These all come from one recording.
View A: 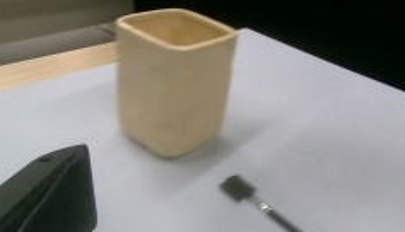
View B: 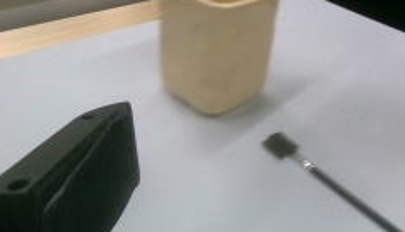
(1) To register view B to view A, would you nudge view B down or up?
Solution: Down.
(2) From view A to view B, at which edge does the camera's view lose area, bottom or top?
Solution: Top.
